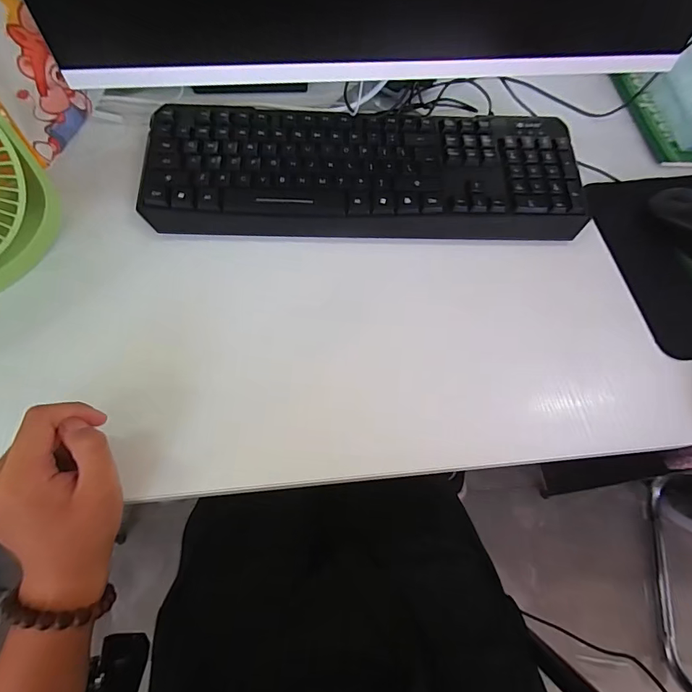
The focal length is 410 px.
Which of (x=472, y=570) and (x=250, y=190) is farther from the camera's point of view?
(x=472, y=570)

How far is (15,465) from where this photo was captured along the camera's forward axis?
0.802 feet

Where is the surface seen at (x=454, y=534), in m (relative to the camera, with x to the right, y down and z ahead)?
(0.118, 0.204, 0.448)

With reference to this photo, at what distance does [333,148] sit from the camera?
1.355ft

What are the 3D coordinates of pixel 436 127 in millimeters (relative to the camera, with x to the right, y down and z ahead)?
(96, -230, 436)

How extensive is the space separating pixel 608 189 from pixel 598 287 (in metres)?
0.13

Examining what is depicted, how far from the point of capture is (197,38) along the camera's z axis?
0.68 m

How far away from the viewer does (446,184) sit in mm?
409

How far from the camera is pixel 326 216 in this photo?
1.293 ft

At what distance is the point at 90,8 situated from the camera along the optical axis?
0.54 m

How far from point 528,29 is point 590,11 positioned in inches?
3.82

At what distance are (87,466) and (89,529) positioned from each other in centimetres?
3.9

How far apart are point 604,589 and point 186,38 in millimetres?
1390

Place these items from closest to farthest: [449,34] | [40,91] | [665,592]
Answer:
[40,91]
[449,34]
[665,592]

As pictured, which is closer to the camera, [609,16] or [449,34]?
[609,16]

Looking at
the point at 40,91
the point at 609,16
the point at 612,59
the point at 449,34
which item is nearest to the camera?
the point at 40,91

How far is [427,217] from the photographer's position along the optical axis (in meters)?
0.40

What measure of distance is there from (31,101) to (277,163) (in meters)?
0.22

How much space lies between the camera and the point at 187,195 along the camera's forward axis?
1.268ft

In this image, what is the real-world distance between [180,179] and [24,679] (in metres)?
0.39

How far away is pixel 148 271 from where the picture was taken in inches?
15.54

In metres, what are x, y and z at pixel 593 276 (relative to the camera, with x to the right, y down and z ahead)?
(0.245, -0.068, 0.410)

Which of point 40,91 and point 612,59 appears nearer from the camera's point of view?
point 40,91
